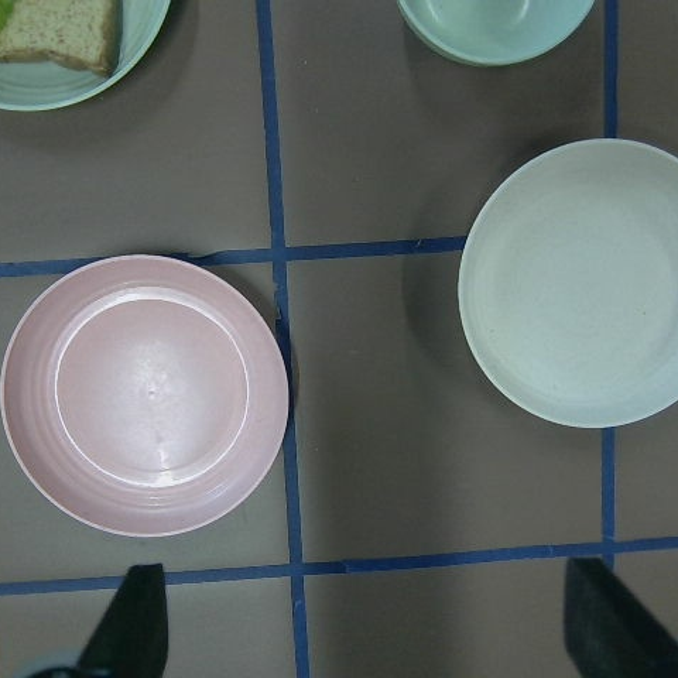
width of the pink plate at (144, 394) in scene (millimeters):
206
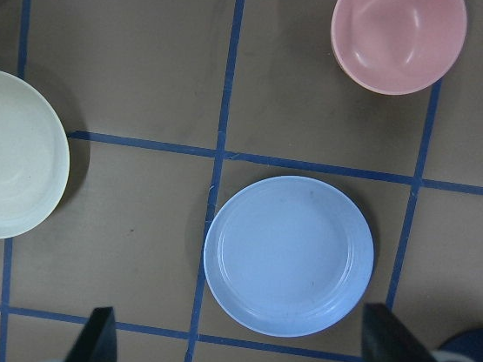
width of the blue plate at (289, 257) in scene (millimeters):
202
